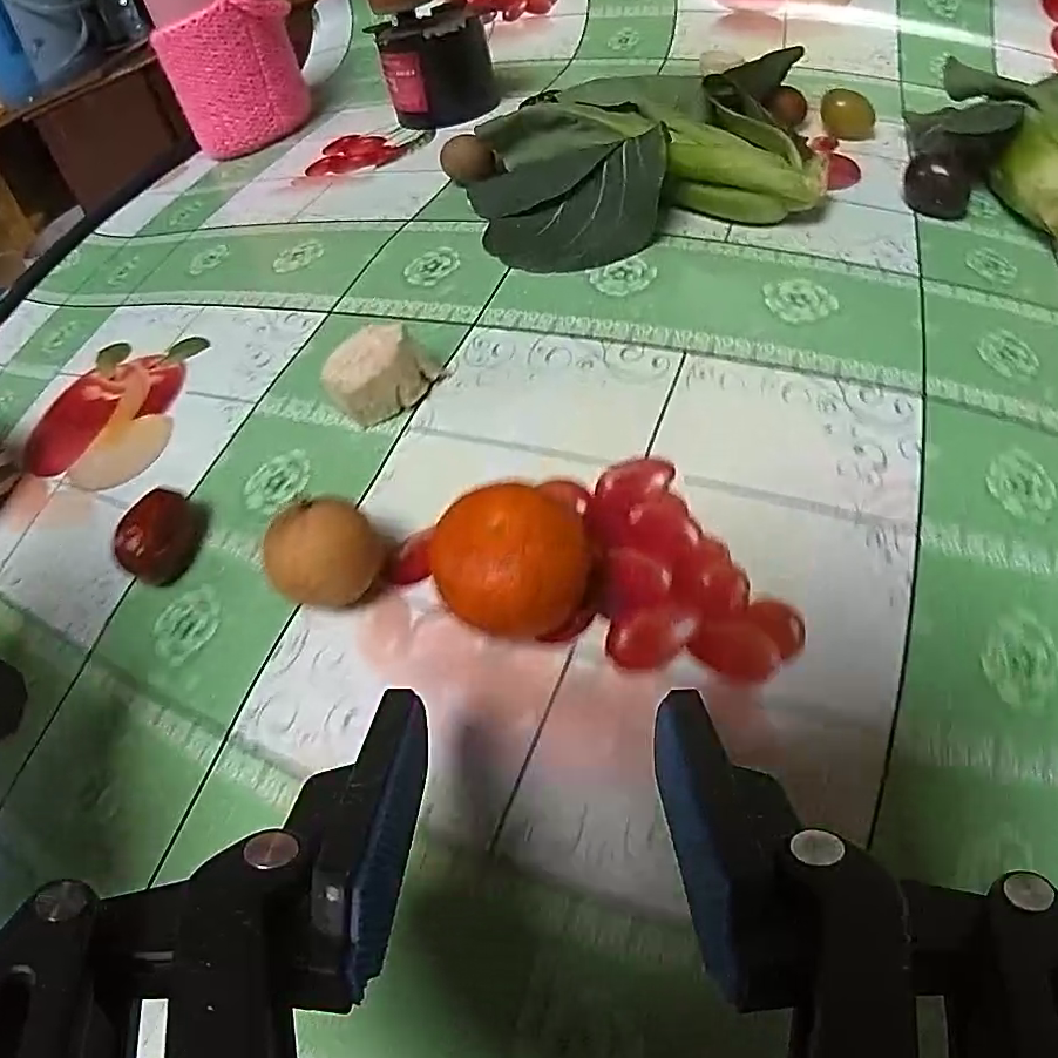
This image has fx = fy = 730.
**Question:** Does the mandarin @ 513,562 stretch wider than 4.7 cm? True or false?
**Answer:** False

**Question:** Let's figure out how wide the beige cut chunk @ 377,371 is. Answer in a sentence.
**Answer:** I'd say 2.8 cm.

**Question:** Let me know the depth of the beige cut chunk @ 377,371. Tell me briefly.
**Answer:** Roughly 19.1 cm from the viewpoint.

